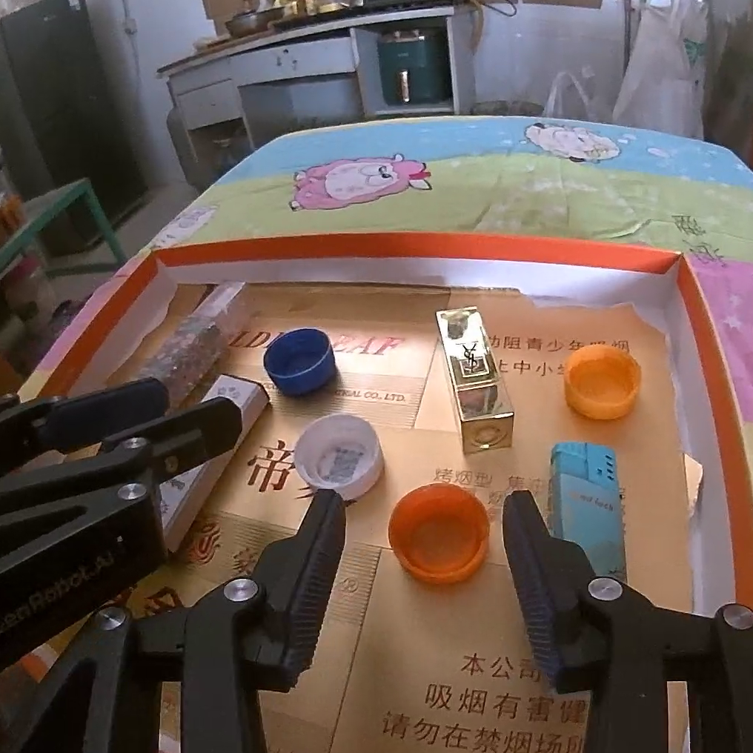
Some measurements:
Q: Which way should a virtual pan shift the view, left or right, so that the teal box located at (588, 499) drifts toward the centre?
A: right
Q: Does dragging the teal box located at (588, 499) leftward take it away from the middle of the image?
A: no
